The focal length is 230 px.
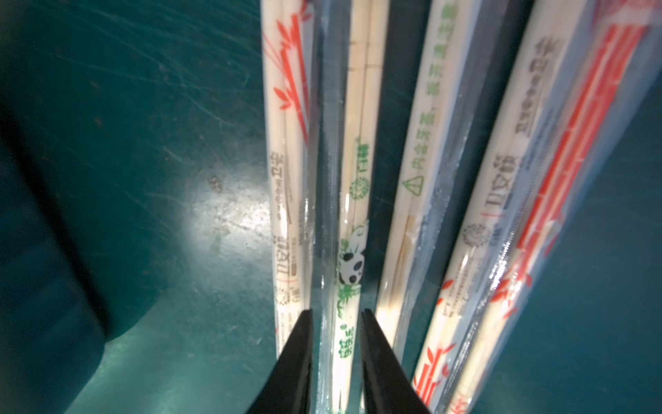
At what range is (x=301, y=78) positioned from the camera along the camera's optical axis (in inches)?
2.79

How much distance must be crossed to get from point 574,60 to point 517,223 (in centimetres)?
4.9

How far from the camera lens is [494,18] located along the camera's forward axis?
0.215ft

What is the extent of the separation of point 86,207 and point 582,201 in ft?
0.633

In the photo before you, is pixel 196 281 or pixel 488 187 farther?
pixel 196 281

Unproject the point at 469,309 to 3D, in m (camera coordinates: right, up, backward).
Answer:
(0.061, -0.045, -0.102)

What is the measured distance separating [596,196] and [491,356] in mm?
82

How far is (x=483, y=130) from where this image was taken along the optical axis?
0.077 metres

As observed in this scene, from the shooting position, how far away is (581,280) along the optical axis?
9.8 centimetres

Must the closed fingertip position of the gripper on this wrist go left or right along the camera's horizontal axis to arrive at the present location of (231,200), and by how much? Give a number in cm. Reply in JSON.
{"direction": "left", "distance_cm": 3.9}

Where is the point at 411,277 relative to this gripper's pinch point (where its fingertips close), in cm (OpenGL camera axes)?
(3.4, 2.0, -0.5)

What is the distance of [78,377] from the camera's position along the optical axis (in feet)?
0.338

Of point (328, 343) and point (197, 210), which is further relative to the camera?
point (328, 343)

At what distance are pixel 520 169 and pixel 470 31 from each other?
44mm

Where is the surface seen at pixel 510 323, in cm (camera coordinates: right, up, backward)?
(8.3, -5.3, -10.6)

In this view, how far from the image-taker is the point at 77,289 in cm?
10.4

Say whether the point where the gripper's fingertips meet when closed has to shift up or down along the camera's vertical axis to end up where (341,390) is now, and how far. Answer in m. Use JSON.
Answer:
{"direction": "down", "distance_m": 0.045}

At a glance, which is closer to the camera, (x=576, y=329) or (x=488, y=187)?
(x=488, y=187)

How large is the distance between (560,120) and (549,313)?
0.084 metres

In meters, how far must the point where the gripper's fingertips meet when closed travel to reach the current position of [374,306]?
0.025

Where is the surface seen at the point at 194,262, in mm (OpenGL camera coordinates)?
(-60, -26, -103)

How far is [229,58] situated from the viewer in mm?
73

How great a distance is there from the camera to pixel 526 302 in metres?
0.103

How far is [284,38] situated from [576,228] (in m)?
0.123

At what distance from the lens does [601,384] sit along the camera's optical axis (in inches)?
4.81
